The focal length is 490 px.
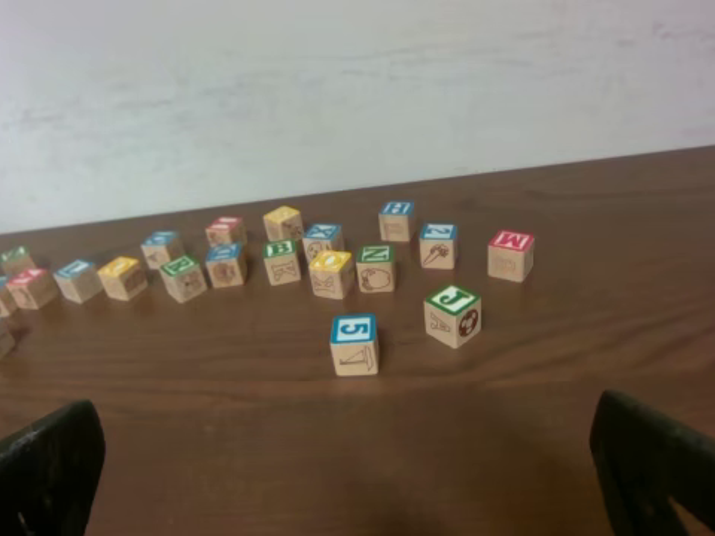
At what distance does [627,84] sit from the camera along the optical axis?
55.2cm

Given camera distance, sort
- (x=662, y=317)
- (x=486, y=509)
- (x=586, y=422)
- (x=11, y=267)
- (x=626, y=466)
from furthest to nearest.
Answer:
(x=11, y=267) → (x=662, y=317) → (x=586, y=422) → (x=486, y=509) → (x=626, y=466)

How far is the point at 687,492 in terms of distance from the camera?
0.072 m

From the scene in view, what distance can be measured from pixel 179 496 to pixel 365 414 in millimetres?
120

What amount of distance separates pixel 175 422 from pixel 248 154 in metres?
0.366

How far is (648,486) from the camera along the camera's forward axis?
83 millimetres

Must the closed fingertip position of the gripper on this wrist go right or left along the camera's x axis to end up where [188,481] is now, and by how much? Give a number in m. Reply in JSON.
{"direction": "left", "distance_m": 0.097}

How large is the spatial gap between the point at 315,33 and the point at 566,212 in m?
0.327

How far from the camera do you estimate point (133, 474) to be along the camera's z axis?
0.959 feet

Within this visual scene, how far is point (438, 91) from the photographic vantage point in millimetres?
556

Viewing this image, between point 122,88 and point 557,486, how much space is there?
1.903 feet

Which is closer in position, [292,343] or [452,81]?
[292,343]

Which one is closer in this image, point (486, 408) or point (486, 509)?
point (486, 509)

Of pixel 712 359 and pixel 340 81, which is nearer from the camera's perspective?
pixel 712 359

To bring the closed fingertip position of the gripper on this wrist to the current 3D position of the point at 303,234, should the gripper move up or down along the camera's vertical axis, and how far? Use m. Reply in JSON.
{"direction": "up", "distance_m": 0.070}

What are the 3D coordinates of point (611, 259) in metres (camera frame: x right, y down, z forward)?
(0.214, -0.007, 0.416)

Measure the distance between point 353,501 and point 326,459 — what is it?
0.103ft

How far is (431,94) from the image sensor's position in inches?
21.95

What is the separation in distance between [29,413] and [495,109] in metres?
0.546

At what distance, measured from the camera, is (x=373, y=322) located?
336 mm

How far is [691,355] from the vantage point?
12.45 inches

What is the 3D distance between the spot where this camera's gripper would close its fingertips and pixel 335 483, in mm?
196

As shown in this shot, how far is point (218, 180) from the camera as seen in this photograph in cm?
61.2

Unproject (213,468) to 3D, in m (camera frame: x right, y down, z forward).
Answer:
(-0.087, 0.121, 0.289)

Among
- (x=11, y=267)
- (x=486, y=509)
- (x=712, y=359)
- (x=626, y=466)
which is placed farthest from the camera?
(x=11, y=267)

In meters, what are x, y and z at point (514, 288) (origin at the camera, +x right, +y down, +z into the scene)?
(0.128, 0.016, 0.401)

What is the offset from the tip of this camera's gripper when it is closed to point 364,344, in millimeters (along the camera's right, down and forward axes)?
(8, 16, 227)
